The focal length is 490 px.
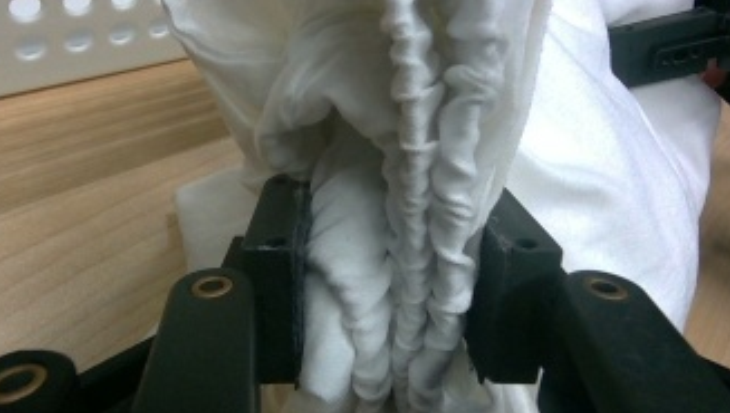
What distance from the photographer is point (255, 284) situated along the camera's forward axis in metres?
0.076

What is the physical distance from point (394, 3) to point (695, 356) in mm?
60

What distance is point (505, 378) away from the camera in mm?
81

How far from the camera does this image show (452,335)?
8.5 centimetres

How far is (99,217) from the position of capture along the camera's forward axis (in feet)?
0.494

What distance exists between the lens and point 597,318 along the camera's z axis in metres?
0.066

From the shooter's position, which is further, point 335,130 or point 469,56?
point 335,130

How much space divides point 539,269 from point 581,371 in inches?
0.67

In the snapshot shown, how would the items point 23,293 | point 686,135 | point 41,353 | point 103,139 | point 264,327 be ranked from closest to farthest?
point 41,353
point 264,327
point 23,293
point 103,139
point 686,135

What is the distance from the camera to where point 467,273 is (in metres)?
0.083

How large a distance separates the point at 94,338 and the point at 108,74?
4.06 inches

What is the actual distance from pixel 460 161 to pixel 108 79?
15.9cm

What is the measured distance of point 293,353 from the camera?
0.080 metres

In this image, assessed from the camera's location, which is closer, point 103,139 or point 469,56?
point 469,56

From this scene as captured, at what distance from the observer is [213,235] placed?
0.147 meters

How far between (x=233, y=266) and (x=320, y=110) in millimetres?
32

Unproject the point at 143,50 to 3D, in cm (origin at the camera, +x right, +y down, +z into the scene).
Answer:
(-8.5, -6.0, 18.0)

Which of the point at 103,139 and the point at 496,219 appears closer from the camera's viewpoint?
the point at 496,219

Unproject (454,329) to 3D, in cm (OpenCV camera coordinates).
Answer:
(1.5, 2.1, 8.5)

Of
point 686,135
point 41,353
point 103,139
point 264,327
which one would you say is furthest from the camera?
point 686,135

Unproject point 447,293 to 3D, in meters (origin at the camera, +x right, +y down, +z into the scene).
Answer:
(0.014, 0.015, 0.083)

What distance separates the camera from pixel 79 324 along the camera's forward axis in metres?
0.132

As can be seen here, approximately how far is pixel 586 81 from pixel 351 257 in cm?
9.1
